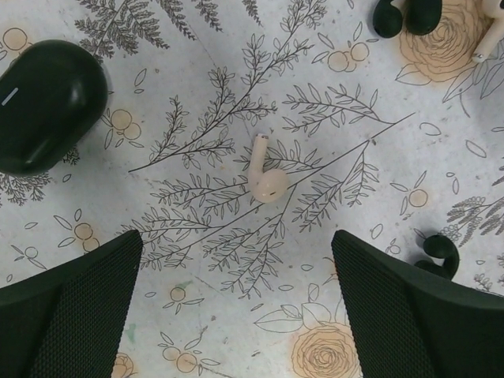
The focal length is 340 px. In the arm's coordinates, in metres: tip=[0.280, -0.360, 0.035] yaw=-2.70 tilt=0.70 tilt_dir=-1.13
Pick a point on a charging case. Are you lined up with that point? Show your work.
Charging case: at (43, 105)
Spot straight below the gripper: (239, 221)
Error right in the picture ~ -0.080 m
Error up in the picture ~ 0.055 m
Picture right, in the arm's axes = (cos(yaw), sin(yaw)) = (cos(-2.70), sin(-2.70)) = (-0.904, -0.427)
Picture up, in the arm's axes = (-sin(yaw), cos(yaw)) = (0.427, -0.904)
Move = error right * picture right + error up * picture up = -0.080 * (-0.904, -0.427) + 0.055 * (0.427, -0.904) = (0.096, -0.016) m
Target = tip + move = (0.280, -0.360) + (0.096, -0.016) = (0.376, -0.376) m
Distance to move = sqrt(0.096**2 + (-0.016)**2) = 0.097 m
Lined up (within 0.02 m)? 0.097 >= 0.02, so no
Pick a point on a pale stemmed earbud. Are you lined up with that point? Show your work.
Pale stemmed earbud: at (268, 184)
Spot straight below the gripper: (239, 221)
Error right in the picture ~ 0.015 m
Error up in the picture ~ 0.020 m
Picture right, in the arm's axes = (cos(yaw), sin(yaw)) = (cos(-2.70), sin(-2.70)) = (-0.904, -0.427)
Picture up, in the arm's axes = (-sin(yaw), cos(yaw)) = (0.427, -0.904)
Move = error right * picture right + error up * picture up = 0.015 * (-0.904, -0.427) + 0.020 * (0.427, -0.904) = (-0.005, -0.024) m
Target = tip + move = (0.280, -0.360) + (-0.005, -0.024) = (0.275, -0.384) m
Distance to move = sqrt((-0.005)**2 + (-0.024)**2) = 0.025 m
Lined up (within 0.02 m)? 0.025 >= 0.02, so no
